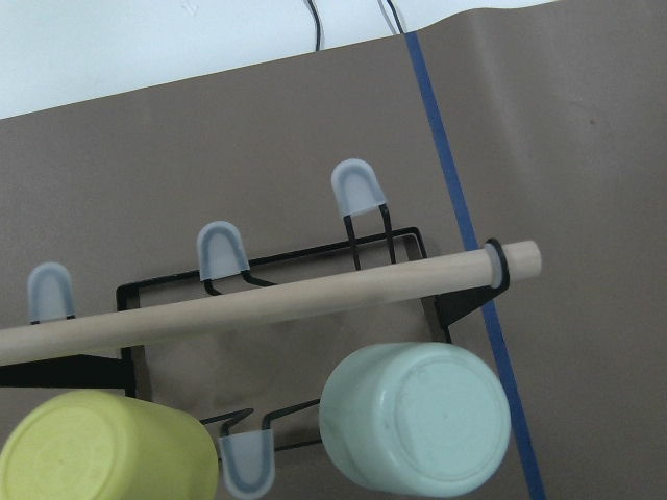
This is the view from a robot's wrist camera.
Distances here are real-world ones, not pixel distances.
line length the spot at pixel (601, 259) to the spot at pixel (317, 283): 27cm
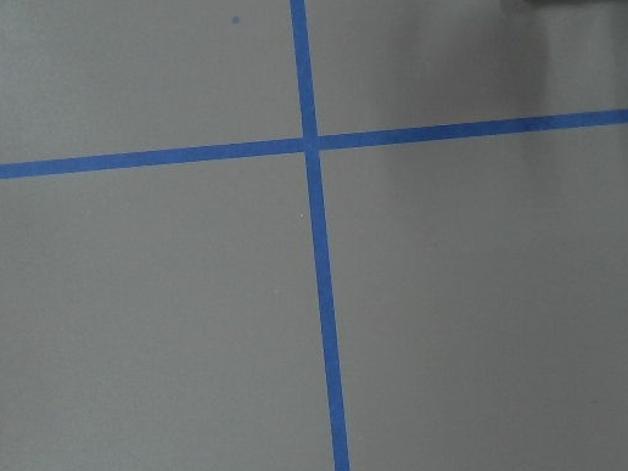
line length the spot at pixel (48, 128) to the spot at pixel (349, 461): 31cm
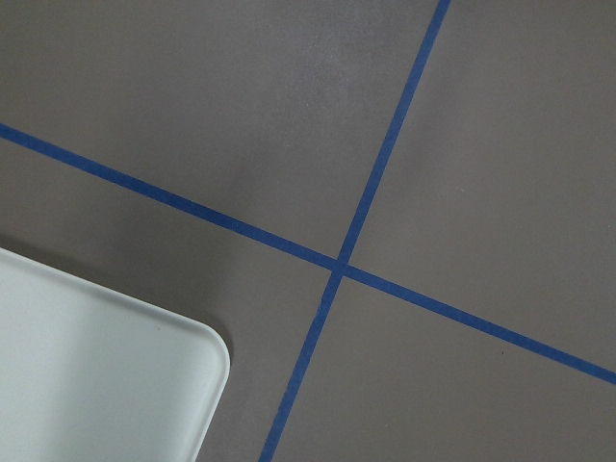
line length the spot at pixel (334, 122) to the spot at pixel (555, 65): 22cm
